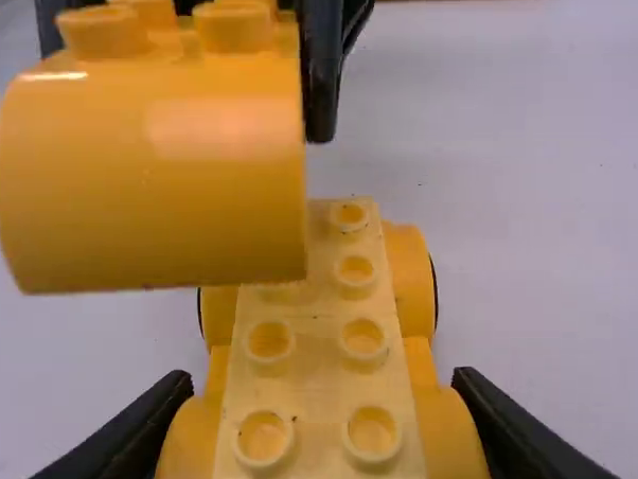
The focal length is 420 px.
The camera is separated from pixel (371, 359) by 73 millimeters.
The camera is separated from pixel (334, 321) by 81 millimeters.
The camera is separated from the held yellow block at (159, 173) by 43 millimeters.
